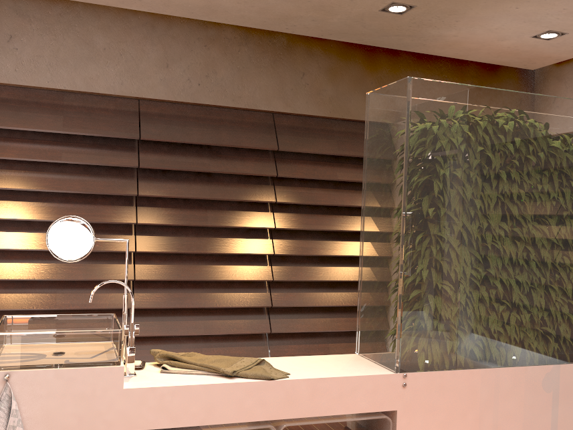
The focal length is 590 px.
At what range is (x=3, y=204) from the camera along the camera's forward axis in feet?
12.2

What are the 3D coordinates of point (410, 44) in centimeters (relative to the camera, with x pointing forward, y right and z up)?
(429, 89, 122)

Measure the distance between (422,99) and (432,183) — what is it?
0.34 meters

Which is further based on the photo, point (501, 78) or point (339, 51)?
point (501, 78)

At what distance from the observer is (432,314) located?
2456 mm

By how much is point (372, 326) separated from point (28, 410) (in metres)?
1.40

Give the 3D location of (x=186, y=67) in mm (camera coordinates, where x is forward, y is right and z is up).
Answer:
(4129, -698, 1028)

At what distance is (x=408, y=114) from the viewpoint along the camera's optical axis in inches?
94.7

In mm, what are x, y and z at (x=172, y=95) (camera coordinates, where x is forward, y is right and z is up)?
(4098, -791, 823)

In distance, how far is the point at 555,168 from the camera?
105 inches

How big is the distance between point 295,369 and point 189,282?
1.91 m

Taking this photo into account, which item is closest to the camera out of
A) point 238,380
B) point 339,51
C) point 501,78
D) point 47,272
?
point 238,380

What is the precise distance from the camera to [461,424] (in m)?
2.51

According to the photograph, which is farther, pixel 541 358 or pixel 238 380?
pixel 541 358

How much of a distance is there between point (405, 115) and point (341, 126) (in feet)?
7.27

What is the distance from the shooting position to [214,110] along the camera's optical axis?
14.0ft

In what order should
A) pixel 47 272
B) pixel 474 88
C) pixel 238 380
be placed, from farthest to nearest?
pixel 47 272, pixel 474 88, pixel 238 380

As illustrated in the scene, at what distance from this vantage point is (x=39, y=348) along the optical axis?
6.36ft

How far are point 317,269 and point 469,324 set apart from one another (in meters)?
2.01

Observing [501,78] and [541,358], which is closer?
[541,358]

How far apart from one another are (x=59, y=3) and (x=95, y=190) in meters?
1.23

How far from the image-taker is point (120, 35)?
397 centimetres

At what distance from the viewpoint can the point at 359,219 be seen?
4575mm
